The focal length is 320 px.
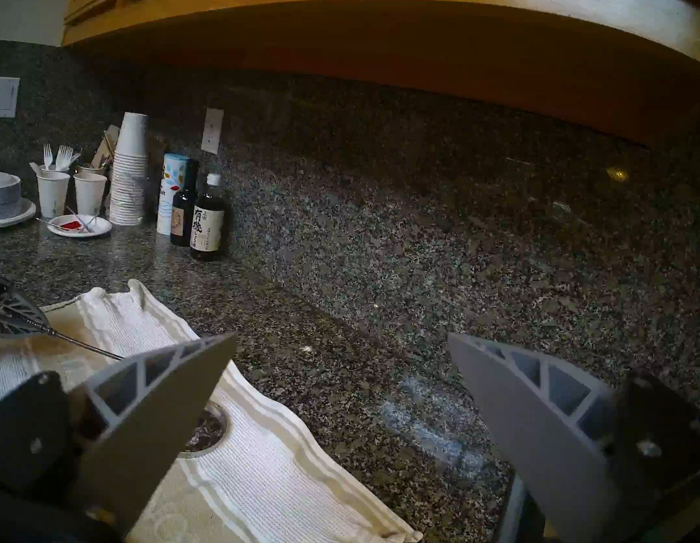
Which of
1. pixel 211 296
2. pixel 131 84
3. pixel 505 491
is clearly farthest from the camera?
pixel 131 84

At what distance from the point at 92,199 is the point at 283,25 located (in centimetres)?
74.4

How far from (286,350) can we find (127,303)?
0.279m

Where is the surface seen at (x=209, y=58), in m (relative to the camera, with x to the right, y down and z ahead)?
(-0.316, -0.479, 0.630)

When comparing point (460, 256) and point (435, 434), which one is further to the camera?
point (460, 256)

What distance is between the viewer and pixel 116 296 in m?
0.501

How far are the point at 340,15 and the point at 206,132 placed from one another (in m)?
0.617

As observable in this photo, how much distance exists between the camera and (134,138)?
72.3 centimetres

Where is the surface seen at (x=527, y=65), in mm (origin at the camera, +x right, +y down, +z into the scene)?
(177, -202, 275)

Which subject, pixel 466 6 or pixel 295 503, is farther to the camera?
pixel 295 503

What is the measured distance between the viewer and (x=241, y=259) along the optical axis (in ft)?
2.538

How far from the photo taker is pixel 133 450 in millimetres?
62

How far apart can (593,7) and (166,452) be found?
0.309m

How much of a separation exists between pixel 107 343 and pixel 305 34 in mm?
495

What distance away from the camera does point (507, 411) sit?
8.1 centimetres

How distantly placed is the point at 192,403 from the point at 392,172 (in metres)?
0.510

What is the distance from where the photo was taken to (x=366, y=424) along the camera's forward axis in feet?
1.396

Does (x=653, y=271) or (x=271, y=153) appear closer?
(x=653, y=271)

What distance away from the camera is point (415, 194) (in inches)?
20.57

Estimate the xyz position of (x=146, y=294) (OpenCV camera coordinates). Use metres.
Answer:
(-0.363, 0.043, 0.531)

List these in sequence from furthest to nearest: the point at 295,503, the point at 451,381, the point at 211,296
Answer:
the point at 211,296 > the point at 451,381 > the point at 295,503

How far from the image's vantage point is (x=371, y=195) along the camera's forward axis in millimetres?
565

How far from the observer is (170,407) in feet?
0.248
